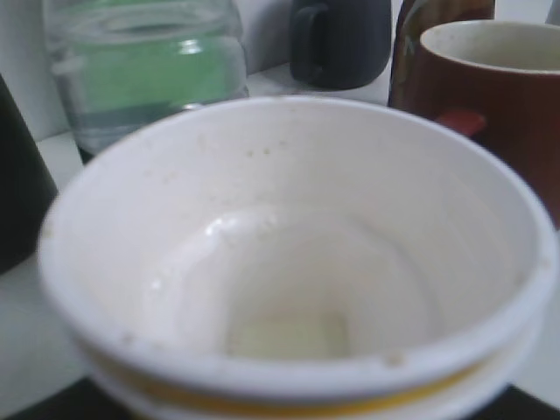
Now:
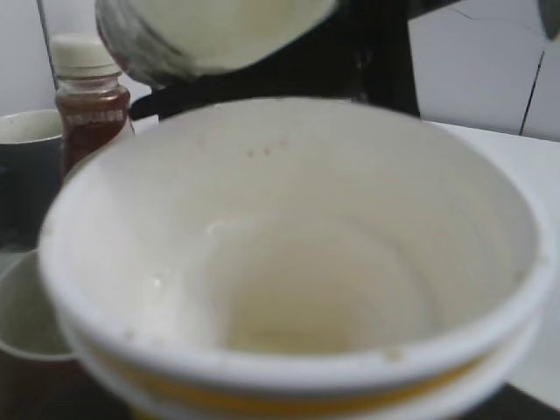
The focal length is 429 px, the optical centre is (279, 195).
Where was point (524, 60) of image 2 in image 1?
out of view
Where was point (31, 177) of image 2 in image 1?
[347, 13]
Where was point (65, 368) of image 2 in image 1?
[533, 81]
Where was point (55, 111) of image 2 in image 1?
out of view
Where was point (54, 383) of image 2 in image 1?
[516, 95]
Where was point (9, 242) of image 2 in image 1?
[313, 78]
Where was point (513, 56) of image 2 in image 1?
out of view
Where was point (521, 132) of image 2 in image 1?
out of view
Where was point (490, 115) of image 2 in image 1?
out of view
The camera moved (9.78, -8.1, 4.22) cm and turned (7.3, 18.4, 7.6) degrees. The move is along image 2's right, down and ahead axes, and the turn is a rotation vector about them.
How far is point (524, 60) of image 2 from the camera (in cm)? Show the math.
Same point in image 1: out of view, so can't triangulate
Depth by eye ~ 52.2 cm
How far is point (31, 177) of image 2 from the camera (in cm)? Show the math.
Same point in image 1: (347, 13)
Lens distortion: small
Corrected for the turn = (347, 13) rotated by (-7.3, -18.4, -7.6) degrees = (188, 75)
Parallax in x = 188 - 31 = 157 px
Pixels from centre = 188 - 279 = -91 px
Depth = (focal length * move right - pixels from centre * move ahead) / parallax = (429 * 9.78 - (-91) * 4.22) / 157 = (4195.62 - (-384.02)) / 157 = 4579.64 / 157 = 29.2 cm
